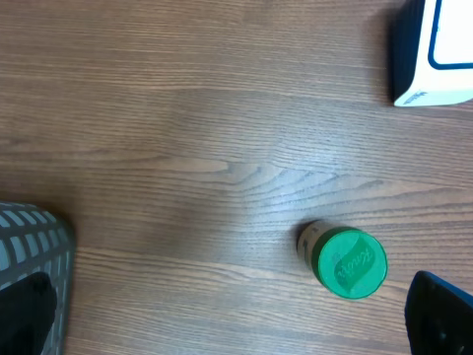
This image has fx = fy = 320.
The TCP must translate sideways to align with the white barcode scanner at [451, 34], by 23.5 cm to the right.
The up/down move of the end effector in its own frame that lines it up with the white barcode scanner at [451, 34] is 6.3 cm up.
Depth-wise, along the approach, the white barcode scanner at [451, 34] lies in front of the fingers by 26.9 cm.
